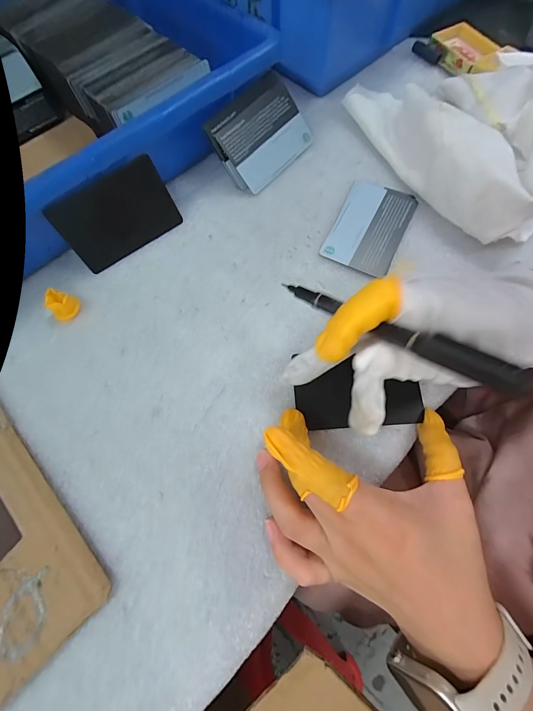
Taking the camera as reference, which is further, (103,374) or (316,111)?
(316,111)

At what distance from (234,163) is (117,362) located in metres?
0.19

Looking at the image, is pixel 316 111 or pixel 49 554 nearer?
pixel 49 554

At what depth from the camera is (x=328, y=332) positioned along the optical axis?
0.533ft

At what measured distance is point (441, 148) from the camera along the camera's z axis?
250 millimetres

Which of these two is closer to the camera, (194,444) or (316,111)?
(194,444)

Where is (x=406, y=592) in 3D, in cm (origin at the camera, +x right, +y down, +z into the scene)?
(7.3, 12.4, 16.8)

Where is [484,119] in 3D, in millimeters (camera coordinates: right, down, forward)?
(172, -187, 255)

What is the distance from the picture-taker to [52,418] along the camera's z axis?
0.726 feet

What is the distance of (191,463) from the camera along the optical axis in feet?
0.68

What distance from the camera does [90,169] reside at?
0.726 feet

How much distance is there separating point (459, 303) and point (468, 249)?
0.450 ft

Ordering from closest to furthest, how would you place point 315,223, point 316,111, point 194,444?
point 194,444 → point 315,223 → point 316,111

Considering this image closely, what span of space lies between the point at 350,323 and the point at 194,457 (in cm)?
13.0

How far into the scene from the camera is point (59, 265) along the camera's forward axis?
261 mm

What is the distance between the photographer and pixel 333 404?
8.72 inches

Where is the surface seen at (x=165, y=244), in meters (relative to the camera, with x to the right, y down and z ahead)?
(-0.084, -0.092, 0.267)

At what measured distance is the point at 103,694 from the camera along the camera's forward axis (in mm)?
171

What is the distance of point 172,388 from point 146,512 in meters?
0.08

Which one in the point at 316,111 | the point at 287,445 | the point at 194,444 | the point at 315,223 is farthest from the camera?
the point at 316,111

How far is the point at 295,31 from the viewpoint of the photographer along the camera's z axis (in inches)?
11.45

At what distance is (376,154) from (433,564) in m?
0.31

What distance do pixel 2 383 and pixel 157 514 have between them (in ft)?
0.48
